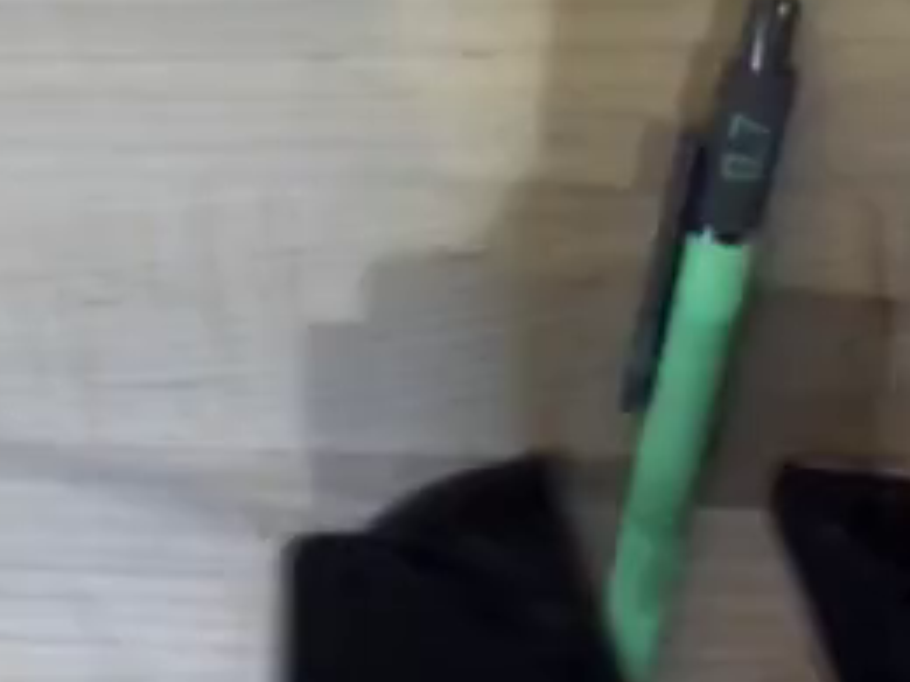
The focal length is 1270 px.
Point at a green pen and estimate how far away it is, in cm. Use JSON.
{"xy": [729, 159], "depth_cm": 17.4}
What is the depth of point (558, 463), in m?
0.208
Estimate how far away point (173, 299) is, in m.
0.194
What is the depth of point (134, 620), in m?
0.224
